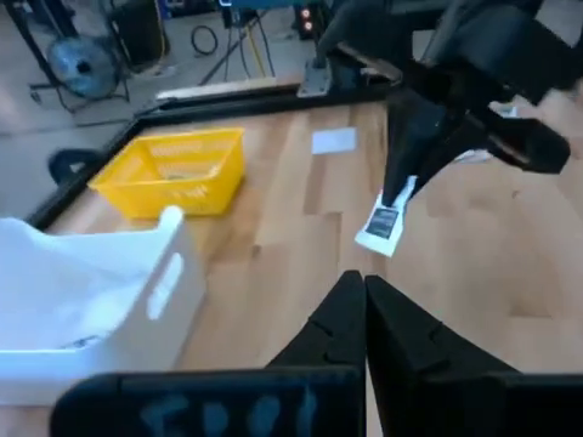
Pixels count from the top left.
<question>The point at (x=92, y=300) or the point at (x=343, y=157), which one's closer?</question>
<answer>point at (x=92, y=300)</answer>
<question>Who's closer to the camera, the point at (x=12, y=237) or the point at (x=119, y=211)?</question>
<answer>point at (x=12, y=237)</answer>
<question>Which sits in front relative to the camera, the point at (x=204, y=94) or the point at (x=83, y=299)?</question>
<answer>point at (x=83, y=299)</answer>
